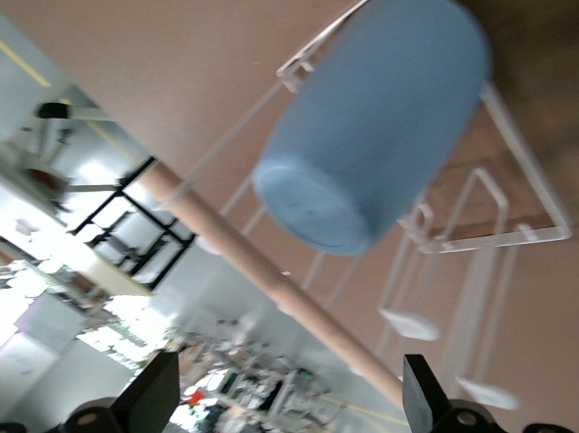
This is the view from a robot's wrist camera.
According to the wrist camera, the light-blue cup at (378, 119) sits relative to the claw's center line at ten centimetres up.
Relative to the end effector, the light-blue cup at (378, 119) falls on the right.
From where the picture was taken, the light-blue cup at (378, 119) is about sixteen centimetres away.
